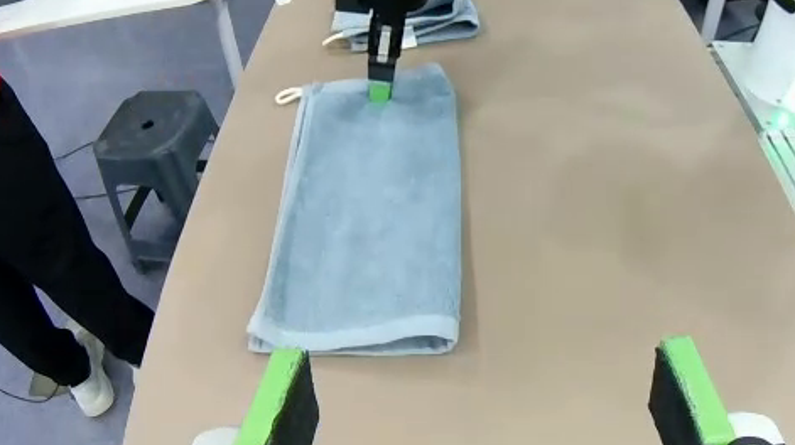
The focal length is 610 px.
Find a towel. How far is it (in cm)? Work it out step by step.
Location: (367, 255)
Opposite edges: (281, 207), (461, 210)
Apparent span = sqrt((461 - 281)^2 + (210 - 207)^2) = 180 px
Physical span: about 16.9 cm
Distance from the camera = focal length * physical span / apparent span = 610 * 16.9 / 180 = 57.3 cm
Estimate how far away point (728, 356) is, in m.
0.454
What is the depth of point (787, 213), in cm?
56.2
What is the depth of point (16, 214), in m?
0.750
